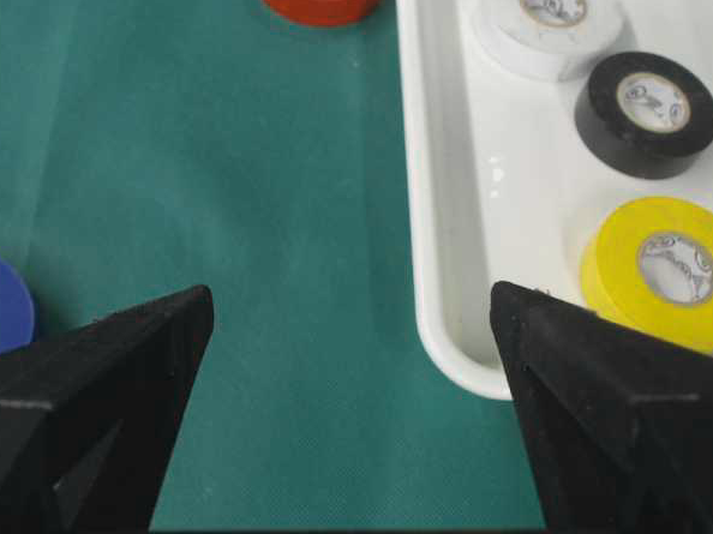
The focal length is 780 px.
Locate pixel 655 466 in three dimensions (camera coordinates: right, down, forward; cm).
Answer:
(3.2, 2.1, 8.3)

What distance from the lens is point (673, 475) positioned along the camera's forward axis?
0.079 metres

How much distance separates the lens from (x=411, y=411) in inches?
12.18

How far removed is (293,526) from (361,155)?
0.170 metres

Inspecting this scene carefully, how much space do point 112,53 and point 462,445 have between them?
247 millimetres

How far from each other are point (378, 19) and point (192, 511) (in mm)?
261

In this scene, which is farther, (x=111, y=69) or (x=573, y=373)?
(x=111, y=69)

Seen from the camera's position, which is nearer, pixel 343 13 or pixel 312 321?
pixel 312 321

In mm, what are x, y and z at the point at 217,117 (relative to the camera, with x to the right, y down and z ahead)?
(-65, -70, 368)

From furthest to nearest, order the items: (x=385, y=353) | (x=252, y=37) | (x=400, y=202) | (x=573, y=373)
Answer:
1. (x=252, y=37)
2. (x=400, y=202)
3. (x=385, y=353)
4. (x=573, y=373)

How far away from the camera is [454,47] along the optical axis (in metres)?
0.400

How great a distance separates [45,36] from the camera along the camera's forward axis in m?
0.378

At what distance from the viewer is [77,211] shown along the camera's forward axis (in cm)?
33.5

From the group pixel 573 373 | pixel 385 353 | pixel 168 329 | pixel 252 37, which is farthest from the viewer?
pixel 252 37

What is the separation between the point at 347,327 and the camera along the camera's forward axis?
32.3 centimetres

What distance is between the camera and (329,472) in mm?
294

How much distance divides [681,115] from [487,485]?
20.2cm

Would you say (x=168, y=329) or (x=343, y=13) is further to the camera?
(x=343, y=13)

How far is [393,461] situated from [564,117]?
0.195 m

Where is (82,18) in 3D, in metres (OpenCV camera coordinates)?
(-0.135, -0.122, 0.386)

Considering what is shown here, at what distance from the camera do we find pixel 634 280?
324 millimetres

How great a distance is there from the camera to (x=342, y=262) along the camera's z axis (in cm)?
33.8

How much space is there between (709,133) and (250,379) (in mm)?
241
